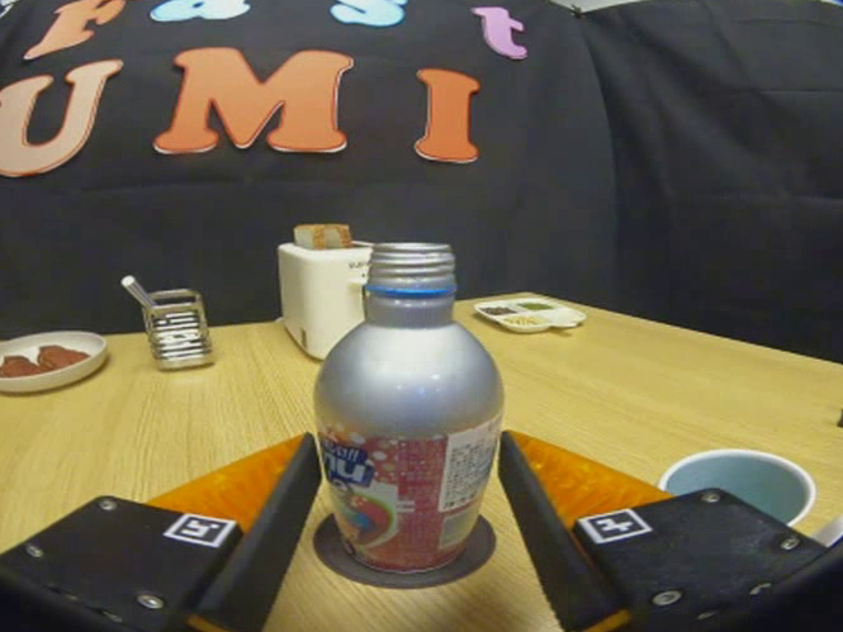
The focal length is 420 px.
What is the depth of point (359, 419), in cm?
12.0
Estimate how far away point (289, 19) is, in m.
0.60
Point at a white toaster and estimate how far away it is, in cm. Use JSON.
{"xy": [318, 294], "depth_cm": 46.1}
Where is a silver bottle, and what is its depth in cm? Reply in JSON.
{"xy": [407, 419], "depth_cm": 11.6}
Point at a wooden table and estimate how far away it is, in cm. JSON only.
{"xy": [108, 431], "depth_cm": 26.0}
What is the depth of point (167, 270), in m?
0.62
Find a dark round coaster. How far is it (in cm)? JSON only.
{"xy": [474, 552], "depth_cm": 16.1}
